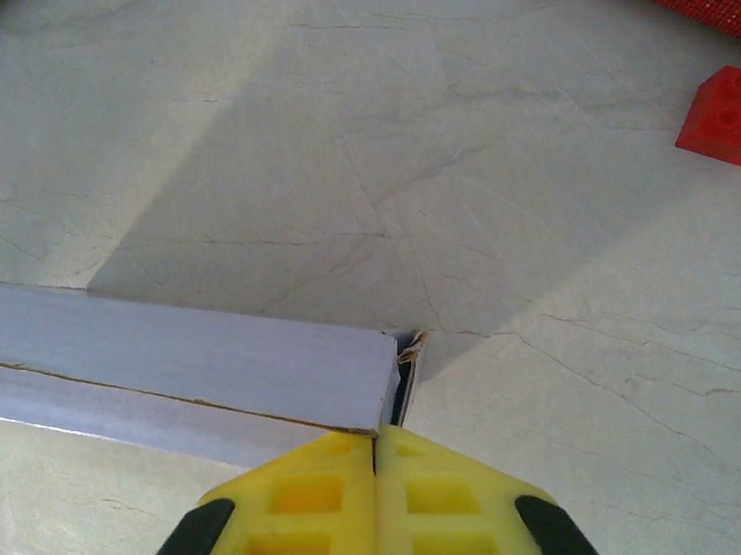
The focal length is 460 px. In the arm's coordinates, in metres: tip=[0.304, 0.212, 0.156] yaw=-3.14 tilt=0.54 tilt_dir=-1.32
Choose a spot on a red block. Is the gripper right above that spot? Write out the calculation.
Red block: at (711, 117)
Where the gripper would land: (411, 367)
Gap right in the image ≈ 0.133 m
Gap up in the image ≈ 0.112 m
Image right, in the arm's axes = (cos(yaw), sin(yaw)) = (cos(-3.14), sin(-3.14)) = (-1.000, -0.002)
Image up, in the arm's axes = (-sin(yaw), cos(yaw)) = (0.002, -1.000)
Move = gap right * image right + gap up * image up = 0.133 * (-1.000, -0.002) + 0.112 * (0.002, -1.000) = (-0.133, -0.112) m
Goal = tip + move = (0.304, 0.212) + (-0.133, -0.112) = (0.171, 0.100) m
Length of the move = sqrt((-0.133)^2 + (-0.112)^2) = 0.174 m
Lined up (within 0.02 m)? 0.174 >= 0.02, so no
